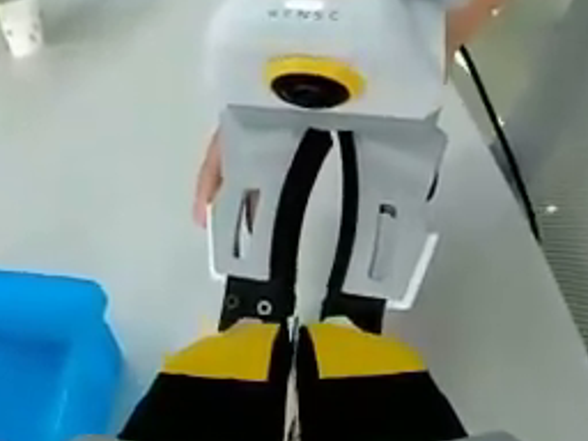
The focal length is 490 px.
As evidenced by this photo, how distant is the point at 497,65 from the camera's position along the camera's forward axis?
215.6cm

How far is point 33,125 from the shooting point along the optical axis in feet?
1.375

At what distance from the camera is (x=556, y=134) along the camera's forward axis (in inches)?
12.11

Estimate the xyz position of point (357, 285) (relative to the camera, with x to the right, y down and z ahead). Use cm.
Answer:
(2.2, 2.3, 16.8)

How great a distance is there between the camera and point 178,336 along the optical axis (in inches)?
9.98

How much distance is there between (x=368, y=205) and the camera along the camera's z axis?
171 millimetres

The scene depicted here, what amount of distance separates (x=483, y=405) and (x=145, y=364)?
0.168 m

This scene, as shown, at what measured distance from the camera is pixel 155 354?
0.245 meters

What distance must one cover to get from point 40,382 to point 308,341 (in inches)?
7.20

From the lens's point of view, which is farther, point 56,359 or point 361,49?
point 56,359

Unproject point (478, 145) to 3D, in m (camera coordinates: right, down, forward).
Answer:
(0.147, -0.055, 0.364)

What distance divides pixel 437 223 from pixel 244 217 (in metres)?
0.167

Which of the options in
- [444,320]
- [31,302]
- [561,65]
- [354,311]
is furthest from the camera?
[561,65]

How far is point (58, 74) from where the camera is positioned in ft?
1.636

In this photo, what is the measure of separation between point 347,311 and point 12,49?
1.985ft

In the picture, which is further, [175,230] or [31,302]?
[175,230]

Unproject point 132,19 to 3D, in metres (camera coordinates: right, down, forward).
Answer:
(-0.236, -0.281, 0.629)

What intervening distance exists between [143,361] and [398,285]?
0.146 metres

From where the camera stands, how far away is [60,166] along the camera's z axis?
14.48 inches

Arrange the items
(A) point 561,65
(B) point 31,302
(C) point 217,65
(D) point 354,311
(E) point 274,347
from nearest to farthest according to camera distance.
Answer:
(E) point 274,347
(C) point 217,65
(D) point 354,311
(B) point 31,302
(A) point 561,65

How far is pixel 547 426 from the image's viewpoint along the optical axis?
197 millimetres

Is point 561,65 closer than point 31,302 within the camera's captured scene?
No
